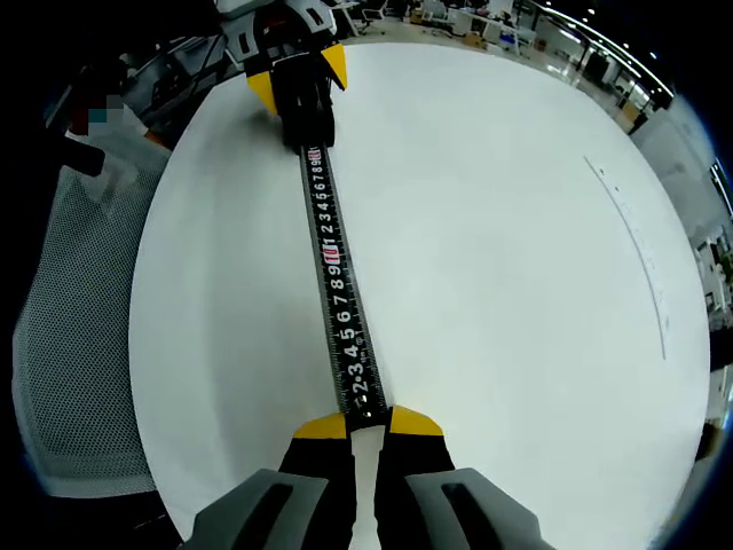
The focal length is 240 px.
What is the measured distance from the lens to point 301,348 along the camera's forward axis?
134 mm

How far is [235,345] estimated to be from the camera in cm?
13.5

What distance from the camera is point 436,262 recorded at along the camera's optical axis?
0.147 m

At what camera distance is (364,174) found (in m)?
0.169

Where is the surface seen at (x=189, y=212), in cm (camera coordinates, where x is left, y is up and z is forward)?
(16.3, 7.1, 16.9)

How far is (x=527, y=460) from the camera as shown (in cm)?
10.7

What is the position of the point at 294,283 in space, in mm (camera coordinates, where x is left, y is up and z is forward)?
(46, 4, 146)

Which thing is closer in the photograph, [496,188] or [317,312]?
[317,312]

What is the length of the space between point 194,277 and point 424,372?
6.87 inches

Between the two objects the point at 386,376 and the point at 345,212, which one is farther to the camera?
the point at 345,212

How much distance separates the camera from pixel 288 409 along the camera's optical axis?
0.124 metres

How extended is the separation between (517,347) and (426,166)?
148 mm

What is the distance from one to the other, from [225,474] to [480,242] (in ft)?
0.792

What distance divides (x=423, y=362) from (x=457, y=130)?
21.1 centimetres

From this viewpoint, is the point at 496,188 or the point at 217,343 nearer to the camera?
the point at 217,343

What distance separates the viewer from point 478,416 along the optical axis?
0.119 metres

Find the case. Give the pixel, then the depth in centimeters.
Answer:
(306, 102), 14.7 centimeters

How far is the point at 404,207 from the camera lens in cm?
15.9
